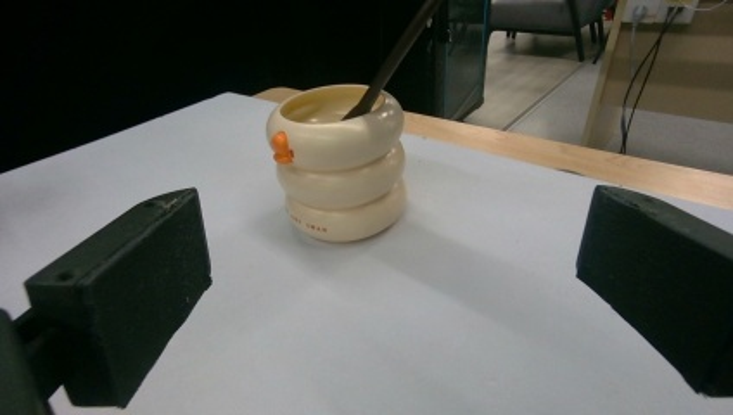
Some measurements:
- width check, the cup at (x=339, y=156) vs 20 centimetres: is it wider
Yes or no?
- no
